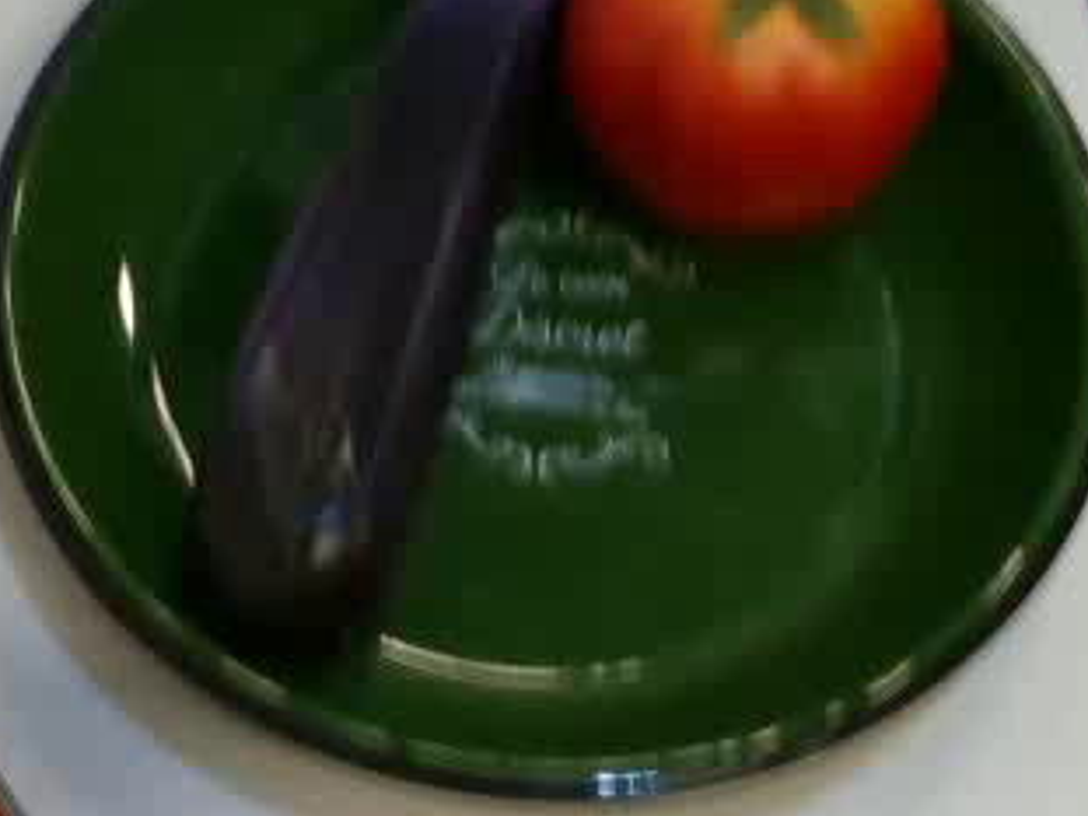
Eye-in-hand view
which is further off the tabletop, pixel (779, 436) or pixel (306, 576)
pixel (306, 576)
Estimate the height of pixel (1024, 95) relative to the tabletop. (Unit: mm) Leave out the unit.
30
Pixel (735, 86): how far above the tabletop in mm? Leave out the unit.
55
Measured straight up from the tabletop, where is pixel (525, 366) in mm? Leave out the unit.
0
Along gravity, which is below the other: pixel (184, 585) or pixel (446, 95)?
pixel (184, 585)
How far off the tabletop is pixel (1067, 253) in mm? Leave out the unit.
25
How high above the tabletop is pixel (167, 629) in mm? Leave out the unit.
28
